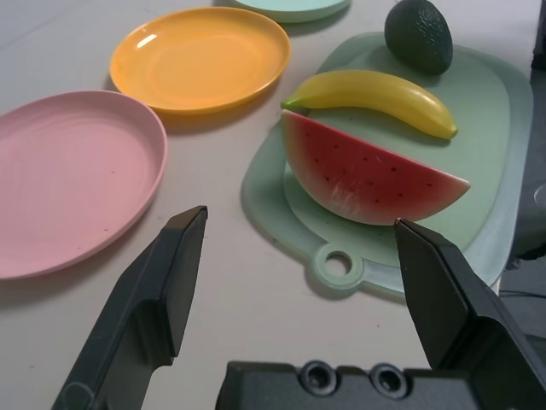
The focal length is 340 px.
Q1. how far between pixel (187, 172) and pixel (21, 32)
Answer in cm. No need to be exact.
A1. 40 cm

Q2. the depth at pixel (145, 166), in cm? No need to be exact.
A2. 29 cm

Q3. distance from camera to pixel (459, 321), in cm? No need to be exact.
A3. 8 cm

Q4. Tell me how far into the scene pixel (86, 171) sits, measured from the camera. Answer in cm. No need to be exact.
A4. 29 cm

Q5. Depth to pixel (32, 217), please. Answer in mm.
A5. 270 mm

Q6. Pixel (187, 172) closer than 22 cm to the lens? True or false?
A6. False

